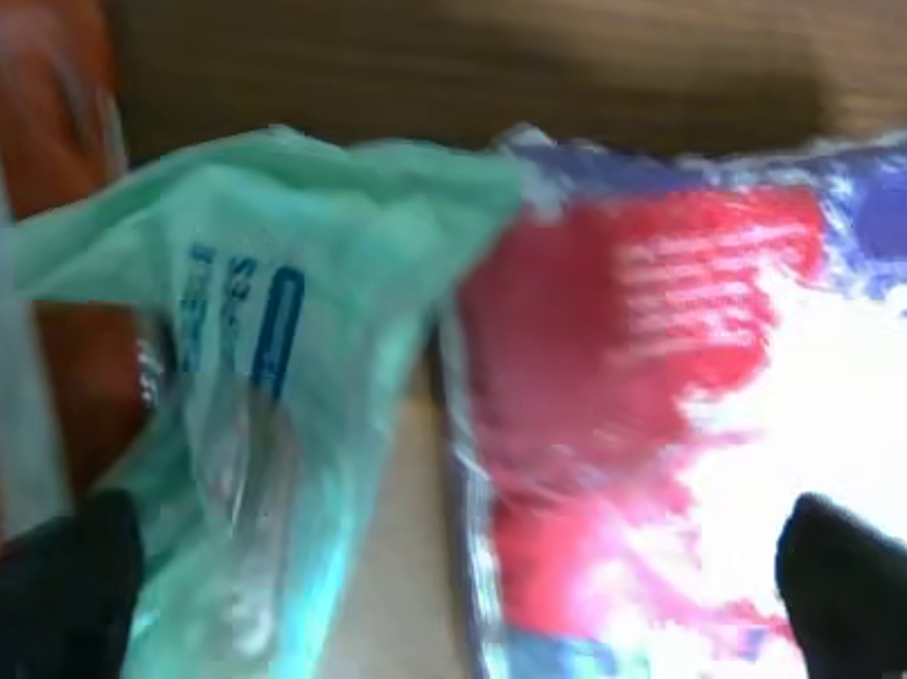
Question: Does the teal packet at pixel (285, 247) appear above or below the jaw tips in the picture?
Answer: Above.

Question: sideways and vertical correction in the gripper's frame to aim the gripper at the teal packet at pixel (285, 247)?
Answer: 2.8 cm to the left, 2.2 cm up.

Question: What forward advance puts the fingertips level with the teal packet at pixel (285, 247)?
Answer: Roughly 4.2 cm.

